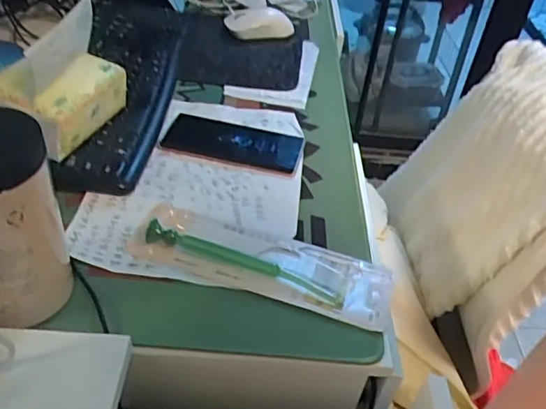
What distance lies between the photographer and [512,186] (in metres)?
0.594

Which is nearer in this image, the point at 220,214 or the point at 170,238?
the point at 170,238

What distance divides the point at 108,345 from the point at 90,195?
188 mm

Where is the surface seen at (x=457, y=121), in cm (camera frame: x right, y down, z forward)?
(24.7, -11.1, 71.3)

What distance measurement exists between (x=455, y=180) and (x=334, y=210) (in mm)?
231

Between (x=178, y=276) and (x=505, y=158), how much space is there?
398 mm

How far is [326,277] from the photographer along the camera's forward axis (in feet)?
1.542

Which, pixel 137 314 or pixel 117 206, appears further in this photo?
pixel 117 206

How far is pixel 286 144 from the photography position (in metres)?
0.625

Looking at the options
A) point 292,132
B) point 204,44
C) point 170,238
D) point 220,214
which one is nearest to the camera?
point 170,238

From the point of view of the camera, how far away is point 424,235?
29.67 inches

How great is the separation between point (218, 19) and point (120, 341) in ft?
2.142

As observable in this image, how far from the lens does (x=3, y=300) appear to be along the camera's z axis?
1.241ft

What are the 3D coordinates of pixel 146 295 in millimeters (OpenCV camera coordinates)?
(-106, 76, 444)

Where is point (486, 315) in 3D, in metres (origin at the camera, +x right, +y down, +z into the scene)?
(0.247, 0.128, 0.617)

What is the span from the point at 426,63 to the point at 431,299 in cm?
149.2

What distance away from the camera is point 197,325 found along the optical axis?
1.387 ft

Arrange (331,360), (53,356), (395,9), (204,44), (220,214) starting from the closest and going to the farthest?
(53,356), (331,360), (220,214), (204,44), (395,9)

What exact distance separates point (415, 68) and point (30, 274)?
1.828 m

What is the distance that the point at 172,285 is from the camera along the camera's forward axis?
455 mm

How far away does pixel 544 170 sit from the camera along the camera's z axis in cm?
55.8

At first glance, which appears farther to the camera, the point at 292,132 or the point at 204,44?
the point at 204,44

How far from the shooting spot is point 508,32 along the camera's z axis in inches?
64.67
